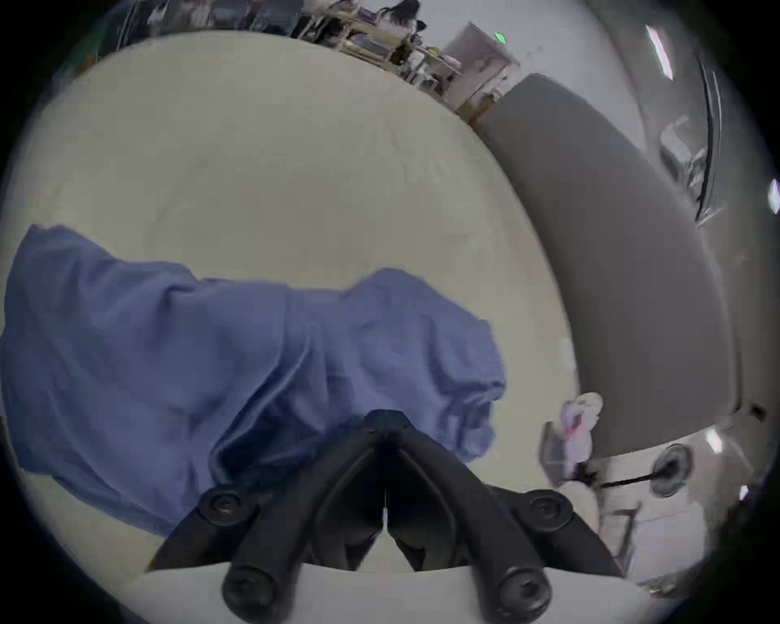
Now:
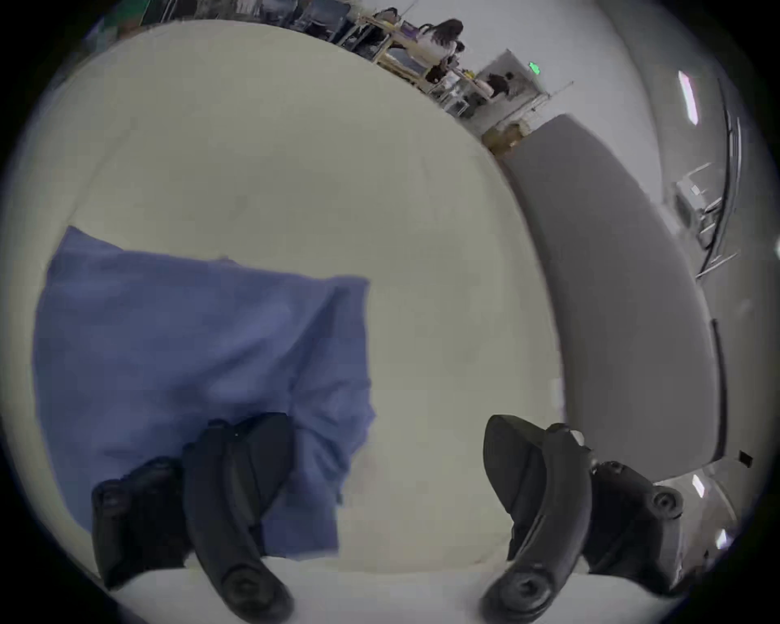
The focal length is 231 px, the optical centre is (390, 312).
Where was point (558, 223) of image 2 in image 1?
[545, 180]
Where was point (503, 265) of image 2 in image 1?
[491, 223]
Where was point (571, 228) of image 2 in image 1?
[558, 183]
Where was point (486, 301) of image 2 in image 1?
[477, 258]
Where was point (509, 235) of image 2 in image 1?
[494, 195]
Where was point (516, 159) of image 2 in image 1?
[491, 123]
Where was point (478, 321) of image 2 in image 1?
[470, 279]
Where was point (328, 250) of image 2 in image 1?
[279, 211]
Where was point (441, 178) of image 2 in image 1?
[410, 140]
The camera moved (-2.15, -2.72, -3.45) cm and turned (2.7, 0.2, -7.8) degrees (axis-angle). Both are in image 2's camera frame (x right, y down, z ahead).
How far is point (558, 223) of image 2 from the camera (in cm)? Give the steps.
Match in image 1: (545, 180)
Lens distortion: too large to triangulate
Depth by eye ≈ 62.8 cm
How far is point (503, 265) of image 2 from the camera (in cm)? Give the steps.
Match in image 1: (491, 223)
Lens distortion: too large to triangulate
Depth by eye ≈ 43.8 cm
